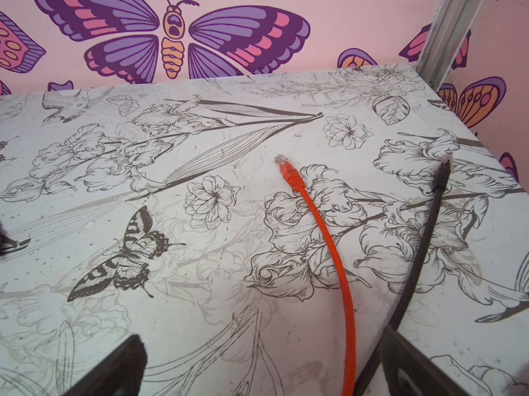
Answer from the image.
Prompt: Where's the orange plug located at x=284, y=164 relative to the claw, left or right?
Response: right

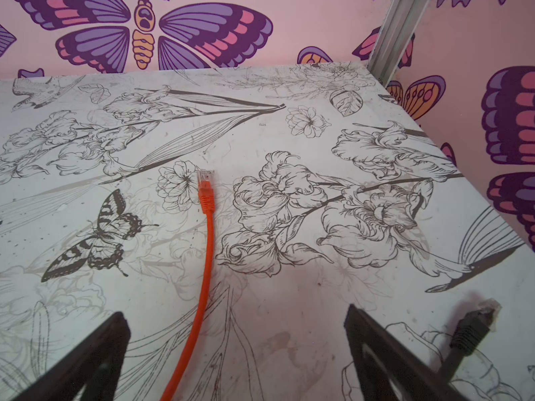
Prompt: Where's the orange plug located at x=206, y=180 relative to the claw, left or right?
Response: left

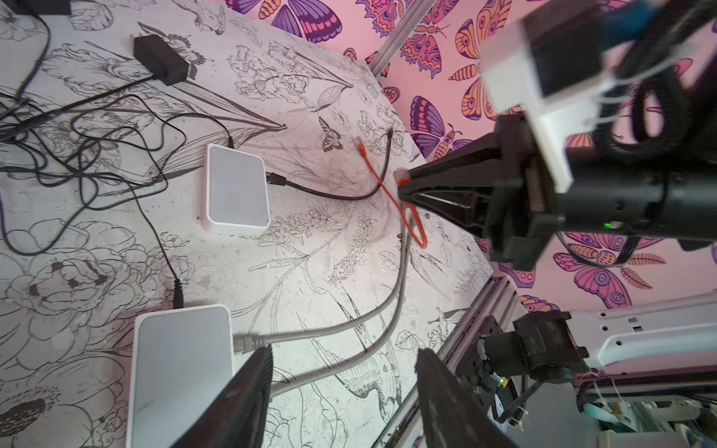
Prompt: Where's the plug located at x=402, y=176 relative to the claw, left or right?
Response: right

